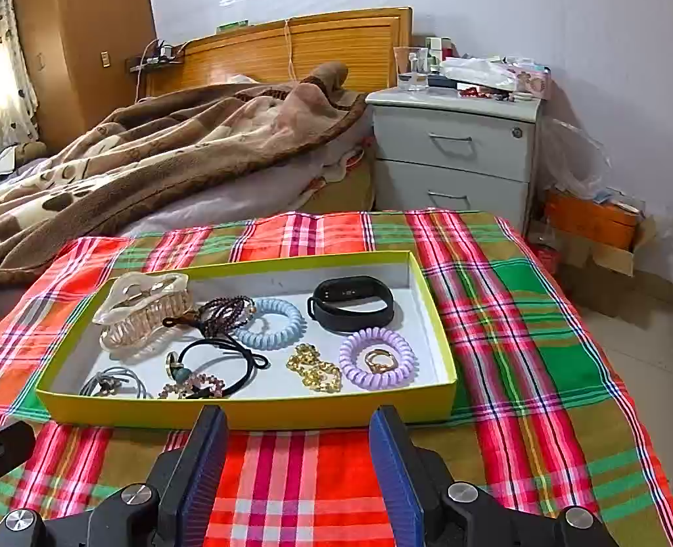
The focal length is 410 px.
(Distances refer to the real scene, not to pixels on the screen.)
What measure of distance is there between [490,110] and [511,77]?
0.241 metres

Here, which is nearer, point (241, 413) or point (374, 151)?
point (241, 413)

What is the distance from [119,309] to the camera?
27.8 centimetres

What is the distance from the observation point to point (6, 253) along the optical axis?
0.550 m

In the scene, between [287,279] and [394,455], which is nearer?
[394,455]

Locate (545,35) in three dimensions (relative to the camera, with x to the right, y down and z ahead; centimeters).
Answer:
(67.3, -76.3, 99.1)

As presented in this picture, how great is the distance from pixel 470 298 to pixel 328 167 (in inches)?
27.03

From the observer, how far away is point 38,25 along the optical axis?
4.812ft

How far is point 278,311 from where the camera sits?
1.069 feet

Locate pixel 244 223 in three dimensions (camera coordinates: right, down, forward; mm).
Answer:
(-110, -61, 478)

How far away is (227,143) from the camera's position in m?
0.777

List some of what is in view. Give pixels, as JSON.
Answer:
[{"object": "yellow-rimmed tray", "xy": [233, 410]}, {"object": "black wristband", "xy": [351, 302]}, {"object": "gold chain", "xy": [315, 367]}, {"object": "blue coil tie", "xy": [273, 325]}, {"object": "purple coil tie", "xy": [378, 361]}]

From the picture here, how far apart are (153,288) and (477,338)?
0.271 metres

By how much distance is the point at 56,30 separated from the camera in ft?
4.595

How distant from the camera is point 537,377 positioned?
0.251 m

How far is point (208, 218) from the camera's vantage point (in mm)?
666

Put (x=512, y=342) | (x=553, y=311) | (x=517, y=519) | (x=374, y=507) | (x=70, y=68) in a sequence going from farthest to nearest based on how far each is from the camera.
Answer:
1. (x=70, y=68)
2. (x=553, y=311)
3. (x=512, y=342)
4. (x=374, y=507)
5. (x=517, y=519)

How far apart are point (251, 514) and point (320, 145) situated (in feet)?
2.484
